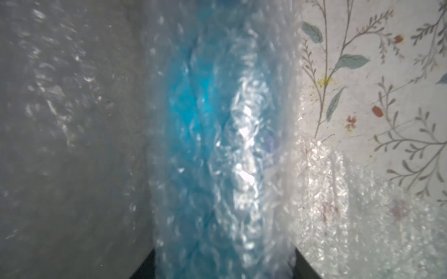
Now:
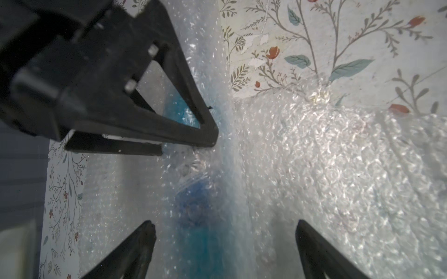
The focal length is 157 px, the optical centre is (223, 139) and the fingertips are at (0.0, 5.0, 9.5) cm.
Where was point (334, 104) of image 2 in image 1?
[336, 92]
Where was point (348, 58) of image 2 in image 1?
[353, 50]
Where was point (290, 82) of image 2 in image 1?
[300, 54]
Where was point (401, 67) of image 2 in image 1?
[385, 74]
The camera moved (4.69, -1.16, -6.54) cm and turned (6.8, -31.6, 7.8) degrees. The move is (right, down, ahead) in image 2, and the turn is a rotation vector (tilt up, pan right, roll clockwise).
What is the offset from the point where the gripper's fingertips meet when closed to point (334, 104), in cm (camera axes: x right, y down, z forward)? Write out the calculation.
Same point in image 1: (336, 92)
Lens distortion: small
Corrected for the turn = (336, 92) rotated by (-6.8, 31.6, -7.8) degrees = (557, 38)
Disparity in x = 557 - 334 = 223 px
Pixels from centre = 557 - 223 = 334 px
Depth = (focal length * move right - pixels from centre * move ahead) / disparity = (157 * 4.69 - 334 * (-6.54)) / 223 = (736.33 - (-2184.36)) / 223 = 2920.69 / 223 = 13.1 cm
Right of the camera = (x - centre x) * depth / focal length = (334 - 223) * 13.1 / 157 = 9.3 cm
Down from the camera = (y - centre y) * depth / focal length = (104 - 139) * 13.1 / 157 = -2.9 cm
From the fingertips = (right, down, depth) - fingertips = (9.3, -2.9, 13.1) - (0.0, 5.0, 9.5) = (9.3, -7.9, 3.6) cm
Is that point where the fingertips would close? no
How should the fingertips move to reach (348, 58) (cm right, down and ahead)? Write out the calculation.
Same point in image 1: (353, 50)
Lens distortion: small
Corrected for the turn = (353, 50) rotated by (-6.8, 31.6, -7.8) degrees = (588, -52)
Disparity in x = 588 - 348 = 240 px
Pixels from centre = 588 - 223 = 365 px
Depth = (focal length * move right - pixels from centre * move ahead) / disparity = (157 * 4.69 - 365 * (-6.54)) / 240 = (736.33 - (-2387.1)) / 240 = 3123.43 / 240 = 13.0 cm
Right of the camera ~ 10.4 cm
Down from the camera ~ -6.3 cm
From the fingertips = (right, down, depth) - fingertips = (10.4, -6.3, 13.0) - (0.0, 5.0, 9.5) = (10.4, -11.3, 3.5) cm
Is that point where the fingertips would close? no
